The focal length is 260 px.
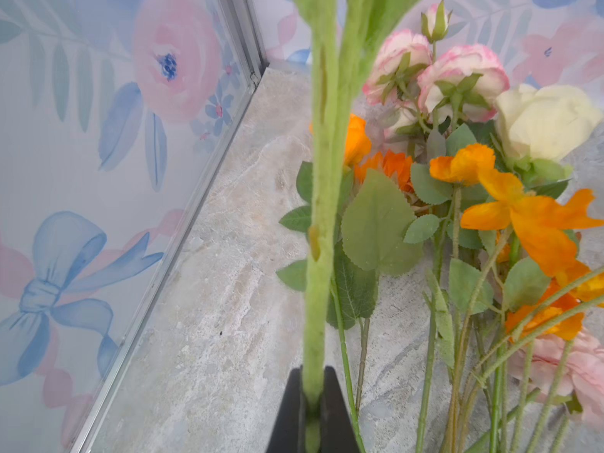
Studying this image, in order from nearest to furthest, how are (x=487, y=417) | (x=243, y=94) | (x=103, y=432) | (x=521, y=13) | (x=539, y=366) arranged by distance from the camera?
(x=539, y=366) < (x=487, y=417) < (x=103, y=432) < (x=521, y=13) < (x=243, y=94)

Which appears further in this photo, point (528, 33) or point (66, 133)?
point (528, 33)

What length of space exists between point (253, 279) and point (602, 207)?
380mm

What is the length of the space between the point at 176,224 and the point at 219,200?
0.091 meters

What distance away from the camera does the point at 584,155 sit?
28.8cm

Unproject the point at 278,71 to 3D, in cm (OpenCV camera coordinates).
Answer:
(-3.5, -21.9, 40.0)

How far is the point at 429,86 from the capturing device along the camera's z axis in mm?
249

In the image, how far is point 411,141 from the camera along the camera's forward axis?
0.955 feet

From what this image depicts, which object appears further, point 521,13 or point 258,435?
point 521,13

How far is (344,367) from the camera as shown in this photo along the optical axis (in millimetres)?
243

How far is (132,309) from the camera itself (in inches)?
13.08

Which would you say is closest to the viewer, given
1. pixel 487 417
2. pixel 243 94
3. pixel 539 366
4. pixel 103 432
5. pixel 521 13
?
pixel 539 366

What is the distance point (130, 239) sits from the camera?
1.012 feet

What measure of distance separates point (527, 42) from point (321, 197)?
0.389m

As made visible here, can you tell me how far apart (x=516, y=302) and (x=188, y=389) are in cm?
29.8

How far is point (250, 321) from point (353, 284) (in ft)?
0.370

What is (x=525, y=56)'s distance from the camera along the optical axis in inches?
12.00

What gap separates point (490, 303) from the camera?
18.6 centimetres

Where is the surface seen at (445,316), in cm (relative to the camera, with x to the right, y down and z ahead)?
(10.0, 5.8, 17.4)

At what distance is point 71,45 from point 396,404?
0.394 metres

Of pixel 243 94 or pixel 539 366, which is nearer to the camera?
pixel 539 366

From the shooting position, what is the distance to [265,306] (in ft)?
0.902

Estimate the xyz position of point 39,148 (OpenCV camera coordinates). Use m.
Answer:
(-0.207, -0.057, 0.212)
